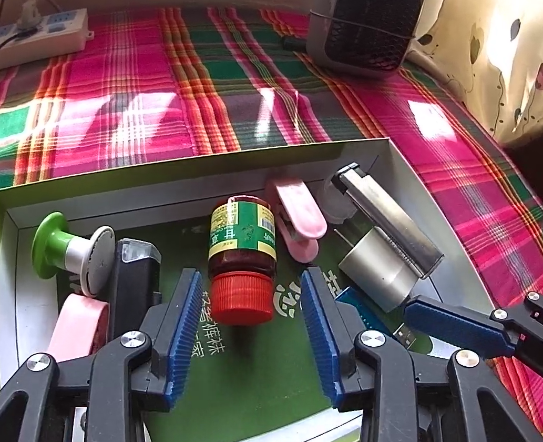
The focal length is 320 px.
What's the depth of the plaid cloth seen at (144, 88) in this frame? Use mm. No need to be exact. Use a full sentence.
From the viewpoint of this photo, the plaid cloth seen at (144, 88) is 242 millimetres away.
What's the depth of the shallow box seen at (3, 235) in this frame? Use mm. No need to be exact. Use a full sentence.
From the viewpoint of this photo, the shallow box seen at (3, 235) is 124 millimetres away.
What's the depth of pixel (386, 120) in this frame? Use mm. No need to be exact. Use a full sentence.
From the viewpoint of this photo, pixel (386, 120) is 291 millimetres away.
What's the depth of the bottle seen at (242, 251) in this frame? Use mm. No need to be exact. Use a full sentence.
From the viewpoint of this photo, the bottle seen at (242, 251) is 138 millimetres away.
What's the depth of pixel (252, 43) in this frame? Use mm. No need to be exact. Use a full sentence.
From the viewpoint of this photo, pixel (252, 43) is 329 millimetres away.
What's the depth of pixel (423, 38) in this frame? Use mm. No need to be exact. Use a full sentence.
From the viewpoint of this photo, pixel (423, 38) is 473 millimetres away.
